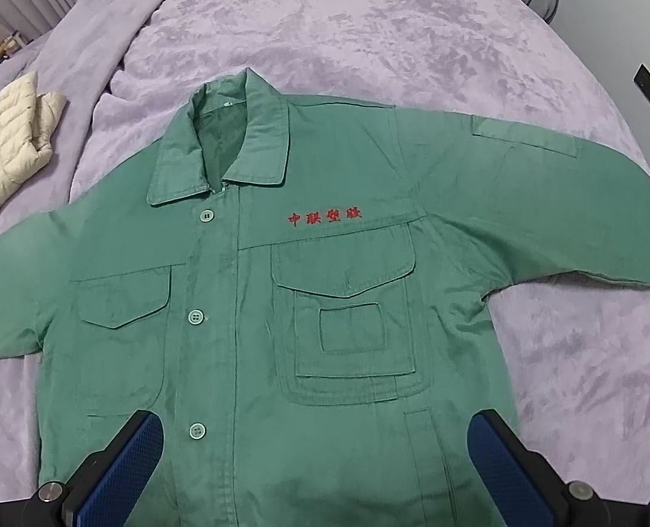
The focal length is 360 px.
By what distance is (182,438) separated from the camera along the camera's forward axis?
279 mm

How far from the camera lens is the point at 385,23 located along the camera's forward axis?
492 millimetres

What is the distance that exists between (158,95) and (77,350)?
15.13 inches

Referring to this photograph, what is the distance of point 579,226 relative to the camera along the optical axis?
0.966ft

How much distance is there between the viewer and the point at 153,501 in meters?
0.253

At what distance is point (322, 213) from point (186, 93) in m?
0.299

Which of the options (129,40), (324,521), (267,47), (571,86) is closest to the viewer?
(324,521)

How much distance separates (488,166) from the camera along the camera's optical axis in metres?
0.342

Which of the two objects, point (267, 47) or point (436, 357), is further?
point (267, 47)

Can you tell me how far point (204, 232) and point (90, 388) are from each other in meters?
0.216

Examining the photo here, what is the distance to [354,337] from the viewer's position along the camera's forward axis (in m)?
0.309

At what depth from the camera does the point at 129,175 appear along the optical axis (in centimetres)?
42.4

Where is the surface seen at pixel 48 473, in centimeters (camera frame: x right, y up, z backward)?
(-32.4, -23.1, -27.2)

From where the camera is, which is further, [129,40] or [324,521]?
[129,40]

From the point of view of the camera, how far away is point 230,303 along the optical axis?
1.110 feet

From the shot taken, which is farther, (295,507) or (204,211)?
(204,211)

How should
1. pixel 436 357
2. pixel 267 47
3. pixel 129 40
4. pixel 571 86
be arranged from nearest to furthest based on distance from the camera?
pixel 436 357 < pixel 571 86 < pixel 267 47 < pixel 129 40

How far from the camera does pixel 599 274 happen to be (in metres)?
0.268

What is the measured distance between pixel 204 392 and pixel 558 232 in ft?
1.210

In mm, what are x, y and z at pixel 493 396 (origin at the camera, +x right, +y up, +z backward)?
(138, -103, -254)

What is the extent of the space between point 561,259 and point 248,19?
64.4 cm

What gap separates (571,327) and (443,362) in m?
0.127

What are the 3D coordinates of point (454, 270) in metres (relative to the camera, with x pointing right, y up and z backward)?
(0.117, -0.005, -0.312)
